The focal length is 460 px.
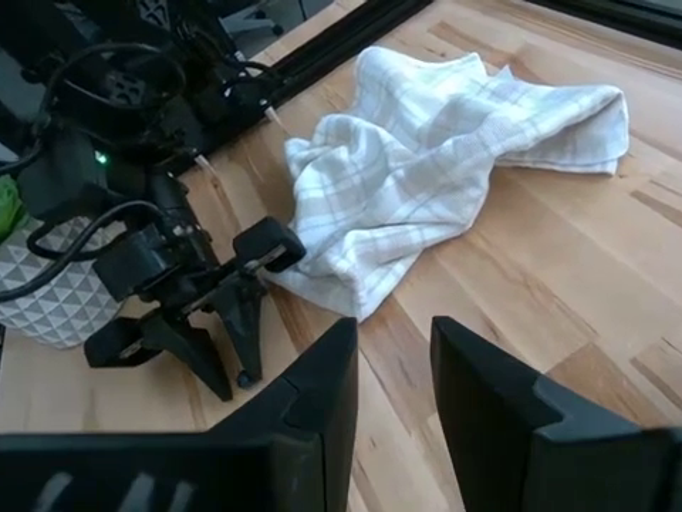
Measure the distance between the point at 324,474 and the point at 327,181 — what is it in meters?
0.387

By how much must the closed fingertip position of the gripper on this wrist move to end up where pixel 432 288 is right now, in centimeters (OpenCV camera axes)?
(5.6, 0.6, 24.1)

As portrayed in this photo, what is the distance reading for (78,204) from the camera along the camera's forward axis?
0.322 m

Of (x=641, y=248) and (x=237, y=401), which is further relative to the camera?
(x=237, y=401)

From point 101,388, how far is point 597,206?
17.87 inches

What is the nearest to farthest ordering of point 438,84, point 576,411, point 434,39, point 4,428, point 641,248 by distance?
point 576,411, point 641,248, point 438,84, point 4,428, point 434,39

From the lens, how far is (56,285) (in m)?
0.438

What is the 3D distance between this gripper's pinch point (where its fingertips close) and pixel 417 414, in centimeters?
21.2

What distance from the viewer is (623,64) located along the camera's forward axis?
402mm

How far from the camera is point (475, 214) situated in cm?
35.7

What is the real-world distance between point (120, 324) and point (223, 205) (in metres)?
0.206

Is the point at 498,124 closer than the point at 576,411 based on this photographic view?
No

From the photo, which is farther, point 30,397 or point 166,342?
point 30,397

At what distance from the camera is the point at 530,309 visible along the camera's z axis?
1.010ft

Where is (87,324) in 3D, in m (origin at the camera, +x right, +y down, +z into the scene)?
(-0.257, 0.070, 0.474)

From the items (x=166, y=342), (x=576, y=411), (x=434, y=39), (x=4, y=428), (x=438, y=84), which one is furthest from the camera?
(x=434, y=39)

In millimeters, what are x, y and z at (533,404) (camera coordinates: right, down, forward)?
(27, 21, 64)

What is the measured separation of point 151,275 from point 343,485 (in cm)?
27.0

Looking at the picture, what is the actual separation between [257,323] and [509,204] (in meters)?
0.221

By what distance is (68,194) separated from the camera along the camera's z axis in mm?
319

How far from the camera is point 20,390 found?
484 mm

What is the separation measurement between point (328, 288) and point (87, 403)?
0.258 metres

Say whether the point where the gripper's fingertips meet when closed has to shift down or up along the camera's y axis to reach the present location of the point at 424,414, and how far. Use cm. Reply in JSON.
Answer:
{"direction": "down", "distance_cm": 8.4}

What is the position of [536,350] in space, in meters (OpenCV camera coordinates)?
(0.125, 0.060, 0.291)

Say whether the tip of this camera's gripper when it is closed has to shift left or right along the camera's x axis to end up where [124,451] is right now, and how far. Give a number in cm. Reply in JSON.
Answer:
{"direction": "left", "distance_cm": 3.1}

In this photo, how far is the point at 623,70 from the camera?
0.398m

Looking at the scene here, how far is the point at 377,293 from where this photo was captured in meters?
0.356
